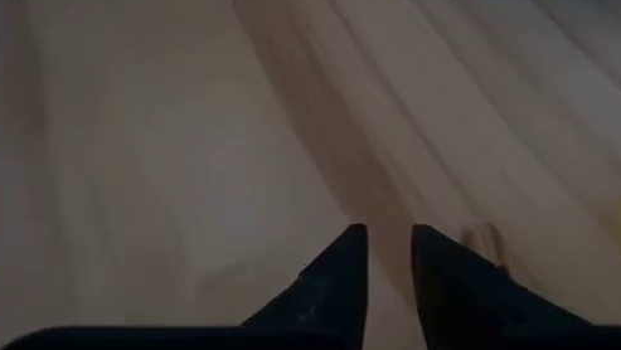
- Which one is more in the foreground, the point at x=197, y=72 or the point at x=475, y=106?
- The point at x=475, y=106
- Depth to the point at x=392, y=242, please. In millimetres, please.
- 163 millimetres
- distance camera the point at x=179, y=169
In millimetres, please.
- 196 millimetres
